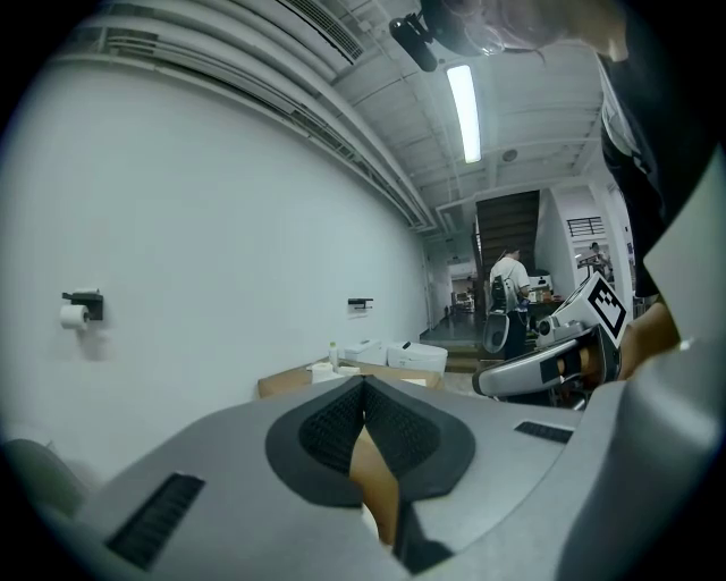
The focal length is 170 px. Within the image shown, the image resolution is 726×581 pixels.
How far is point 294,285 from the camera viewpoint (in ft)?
3.54

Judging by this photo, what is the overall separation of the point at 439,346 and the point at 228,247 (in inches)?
118.57

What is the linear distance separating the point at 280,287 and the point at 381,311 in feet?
4.10

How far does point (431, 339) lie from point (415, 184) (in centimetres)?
262.4

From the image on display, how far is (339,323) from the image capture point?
1.39m

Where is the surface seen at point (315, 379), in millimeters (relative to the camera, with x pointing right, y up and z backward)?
(-210, -425, -763)

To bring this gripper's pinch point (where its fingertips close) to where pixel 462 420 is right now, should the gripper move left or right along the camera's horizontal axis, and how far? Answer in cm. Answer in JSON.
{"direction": "right", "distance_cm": 3.0}

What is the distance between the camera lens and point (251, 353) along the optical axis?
31.52 inches

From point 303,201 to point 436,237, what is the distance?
3.73m

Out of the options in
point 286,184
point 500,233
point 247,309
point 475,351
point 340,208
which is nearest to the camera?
point 247,309

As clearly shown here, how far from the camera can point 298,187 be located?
1158mm

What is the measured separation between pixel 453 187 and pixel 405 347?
263.4cm

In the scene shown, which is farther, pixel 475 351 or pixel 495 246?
pixel 495 246

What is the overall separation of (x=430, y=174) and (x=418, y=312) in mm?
2332

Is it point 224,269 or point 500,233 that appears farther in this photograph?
point 500,233

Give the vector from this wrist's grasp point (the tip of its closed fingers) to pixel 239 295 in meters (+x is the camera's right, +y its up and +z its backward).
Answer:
(-0.632, 0.033, -0.683)

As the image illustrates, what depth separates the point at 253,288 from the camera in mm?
856

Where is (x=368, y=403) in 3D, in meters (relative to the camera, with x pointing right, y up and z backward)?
(0.006, -0.072, -0.099)

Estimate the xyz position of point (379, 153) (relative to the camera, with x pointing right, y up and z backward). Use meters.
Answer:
(0.219, 1.508, -1.572)

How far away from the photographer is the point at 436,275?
4.26m

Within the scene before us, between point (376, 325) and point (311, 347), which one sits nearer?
point (311, 347)

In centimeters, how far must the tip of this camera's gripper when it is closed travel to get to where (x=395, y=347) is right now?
186.8

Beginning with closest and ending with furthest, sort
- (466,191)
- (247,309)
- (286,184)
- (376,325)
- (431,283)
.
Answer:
(247,309) → (286,184) → (376,325) → (466,191) → (431,283)

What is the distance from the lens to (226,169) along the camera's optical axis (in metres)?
0.72

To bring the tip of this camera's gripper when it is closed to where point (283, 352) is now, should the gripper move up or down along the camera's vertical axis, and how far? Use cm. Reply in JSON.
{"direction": "down", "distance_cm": 31.3}

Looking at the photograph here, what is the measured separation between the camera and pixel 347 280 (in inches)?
60.04

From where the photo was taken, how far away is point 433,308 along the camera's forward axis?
159.17 inches
